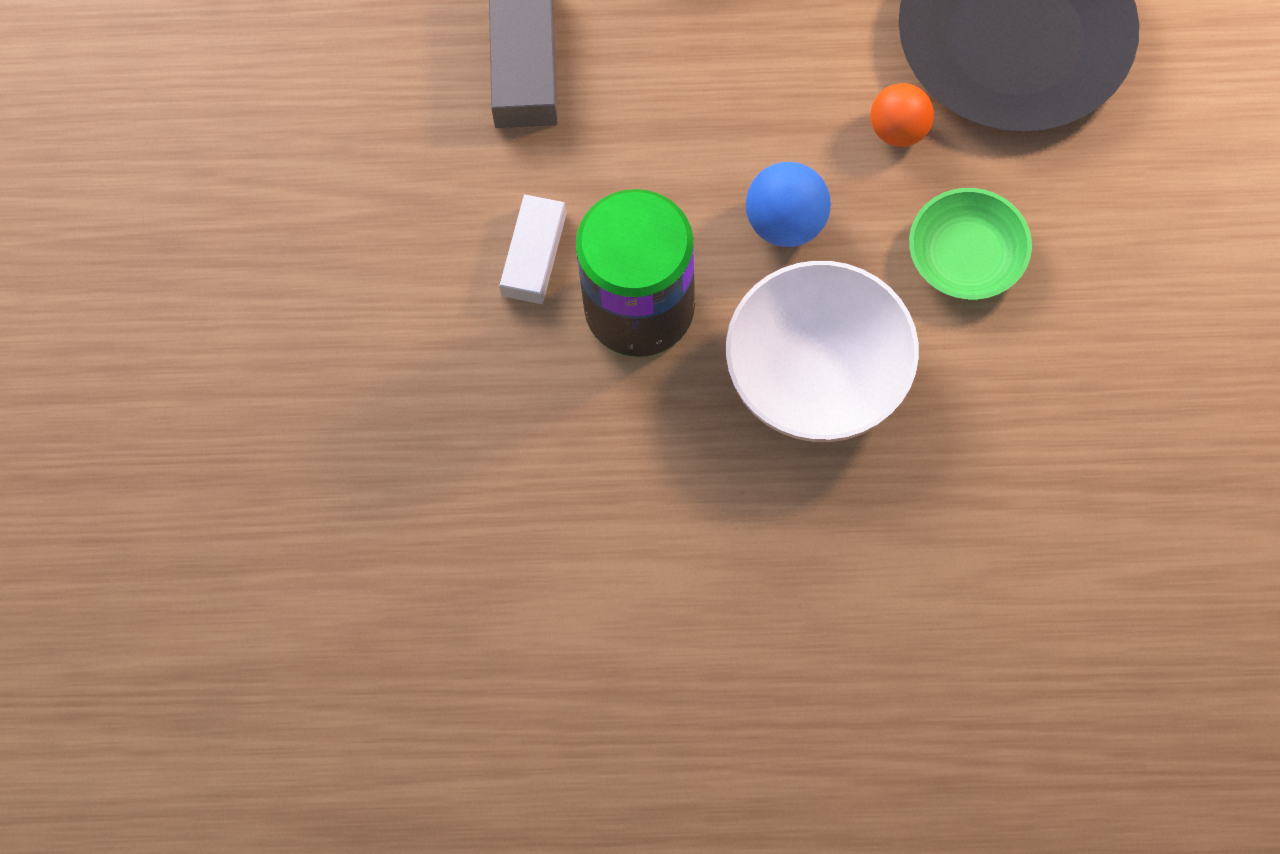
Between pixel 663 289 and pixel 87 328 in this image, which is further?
pixel 87 328

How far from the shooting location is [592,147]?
1606mm

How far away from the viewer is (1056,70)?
1612 millimetres

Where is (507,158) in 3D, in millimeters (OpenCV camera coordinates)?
(-91, -185, 1605)

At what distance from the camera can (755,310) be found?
5.037 feet

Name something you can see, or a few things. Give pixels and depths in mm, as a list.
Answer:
- ball [902,115]: 1563 mm
- bowl [822,351]: 1546 mm

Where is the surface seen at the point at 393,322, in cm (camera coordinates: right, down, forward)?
(-16.5, -7.0, 156.6)

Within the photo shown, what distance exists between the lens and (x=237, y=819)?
4.773 feet

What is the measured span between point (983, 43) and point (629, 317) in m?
0.342

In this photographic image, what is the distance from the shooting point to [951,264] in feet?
5.132

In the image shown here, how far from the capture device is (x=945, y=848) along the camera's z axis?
56.53 inches

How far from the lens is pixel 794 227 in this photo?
1534 mm

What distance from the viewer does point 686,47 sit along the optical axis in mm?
1631

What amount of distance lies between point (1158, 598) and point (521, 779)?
1.378ft

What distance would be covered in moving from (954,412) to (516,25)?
0.402 m

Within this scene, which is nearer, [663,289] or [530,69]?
[663,289]

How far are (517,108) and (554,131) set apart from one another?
0.120ft
